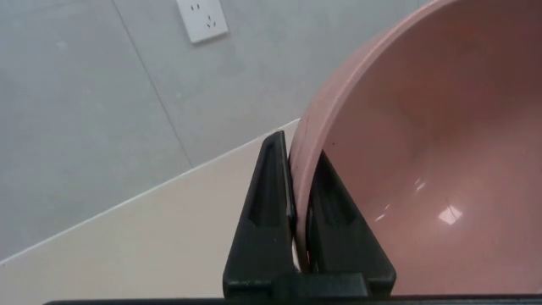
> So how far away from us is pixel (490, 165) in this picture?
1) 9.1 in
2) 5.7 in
2)
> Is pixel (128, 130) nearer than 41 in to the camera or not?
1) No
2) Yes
2)
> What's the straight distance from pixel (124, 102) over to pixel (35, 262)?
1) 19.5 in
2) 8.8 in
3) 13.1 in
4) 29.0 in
3)
